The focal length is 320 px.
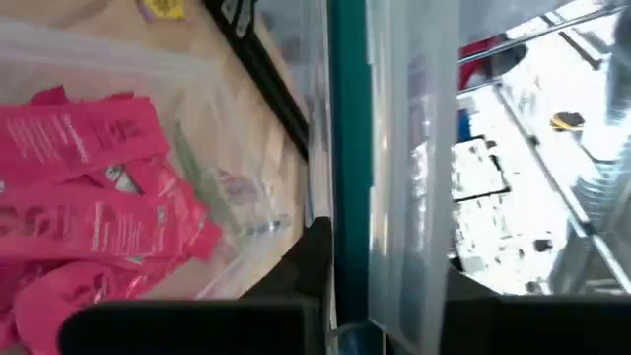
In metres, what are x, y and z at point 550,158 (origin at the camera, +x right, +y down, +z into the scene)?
(2.331, -0.198, 3.139)

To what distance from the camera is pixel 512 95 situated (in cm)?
336.7

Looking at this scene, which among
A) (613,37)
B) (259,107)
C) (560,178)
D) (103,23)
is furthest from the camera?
(560,178)

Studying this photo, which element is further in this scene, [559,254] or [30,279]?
[559,254]

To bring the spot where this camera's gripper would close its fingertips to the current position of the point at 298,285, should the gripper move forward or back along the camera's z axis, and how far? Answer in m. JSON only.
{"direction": "back", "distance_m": 0.048}

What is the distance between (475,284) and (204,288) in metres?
0.266

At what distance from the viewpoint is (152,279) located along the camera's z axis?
0.226 metres

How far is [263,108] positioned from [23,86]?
33.4 cm

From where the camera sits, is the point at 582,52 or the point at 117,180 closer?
the point at 117,180

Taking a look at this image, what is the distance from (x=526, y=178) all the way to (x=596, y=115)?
837mm

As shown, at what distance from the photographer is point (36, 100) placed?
0.191 meters

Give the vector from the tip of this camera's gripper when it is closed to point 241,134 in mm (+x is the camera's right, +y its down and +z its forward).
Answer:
(-107, -75, 305)

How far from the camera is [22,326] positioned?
0.515ft

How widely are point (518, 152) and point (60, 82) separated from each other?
3.919 meters

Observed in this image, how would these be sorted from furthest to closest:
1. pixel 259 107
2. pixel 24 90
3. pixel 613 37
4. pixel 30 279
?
pixel 613 37 > pixel 259 107 > pixel 24 90 > pixel 30 279

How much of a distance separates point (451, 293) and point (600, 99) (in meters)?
3.591

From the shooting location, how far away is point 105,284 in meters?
0.193

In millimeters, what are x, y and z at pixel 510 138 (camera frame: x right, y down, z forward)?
(2088, -426, 3405)

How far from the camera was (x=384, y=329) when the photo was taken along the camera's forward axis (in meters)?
0.071

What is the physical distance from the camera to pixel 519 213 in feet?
10.910

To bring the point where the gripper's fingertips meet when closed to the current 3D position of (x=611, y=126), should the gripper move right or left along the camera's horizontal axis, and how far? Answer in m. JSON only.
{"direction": "right", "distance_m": 2.443}

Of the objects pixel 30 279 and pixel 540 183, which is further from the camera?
pixel 540 183

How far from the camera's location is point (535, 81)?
3.132 meters

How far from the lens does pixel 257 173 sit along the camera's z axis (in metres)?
0.430

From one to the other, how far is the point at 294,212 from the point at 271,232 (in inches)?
3.68

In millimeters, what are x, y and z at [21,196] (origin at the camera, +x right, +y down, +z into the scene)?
(-152, 10, 163)

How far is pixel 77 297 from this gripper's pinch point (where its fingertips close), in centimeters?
16.6
